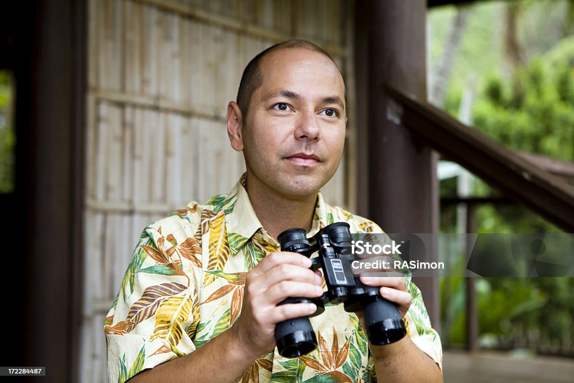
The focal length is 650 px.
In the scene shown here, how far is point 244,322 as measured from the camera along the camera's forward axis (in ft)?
4.34

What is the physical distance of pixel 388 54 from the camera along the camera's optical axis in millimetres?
2430

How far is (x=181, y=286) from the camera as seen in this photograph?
5.12 feet

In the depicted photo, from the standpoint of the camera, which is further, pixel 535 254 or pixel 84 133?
pixel 84 133

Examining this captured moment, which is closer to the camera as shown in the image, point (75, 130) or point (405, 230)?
point (405, 230)

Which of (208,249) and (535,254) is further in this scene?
(535,254)

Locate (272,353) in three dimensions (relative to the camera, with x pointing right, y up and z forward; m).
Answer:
(-0.04, -0.41, 1.64)

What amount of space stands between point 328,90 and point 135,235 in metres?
1.87

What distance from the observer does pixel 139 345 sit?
1.45 m

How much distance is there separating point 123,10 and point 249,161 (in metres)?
1.87

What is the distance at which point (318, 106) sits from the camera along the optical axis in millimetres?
1724

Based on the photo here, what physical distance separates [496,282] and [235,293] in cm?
1155

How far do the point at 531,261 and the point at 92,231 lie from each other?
6.55 feet

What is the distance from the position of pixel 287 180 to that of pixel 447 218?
417 inches

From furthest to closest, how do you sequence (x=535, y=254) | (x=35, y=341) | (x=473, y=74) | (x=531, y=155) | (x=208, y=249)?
(x=473, y=74) → (x=531, y=155) → (x=35, y=341) → (x=535, y=254) → (x=208, y=249)

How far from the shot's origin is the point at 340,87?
5.91 ft

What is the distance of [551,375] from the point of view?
4.50 meters

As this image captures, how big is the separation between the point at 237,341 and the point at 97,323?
201 centimetres

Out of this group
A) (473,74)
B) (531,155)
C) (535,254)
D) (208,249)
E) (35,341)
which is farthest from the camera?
(473,74)

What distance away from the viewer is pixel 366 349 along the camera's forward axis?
1.73 metres

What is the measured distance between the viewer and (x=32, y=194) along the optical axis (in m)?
2.96

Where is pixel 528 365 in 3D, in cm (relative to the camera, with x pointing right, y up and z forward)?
(181, -130, 489)

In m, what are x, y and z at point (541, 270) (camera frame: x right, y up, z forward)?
(0.82, -0.25, 2.11)
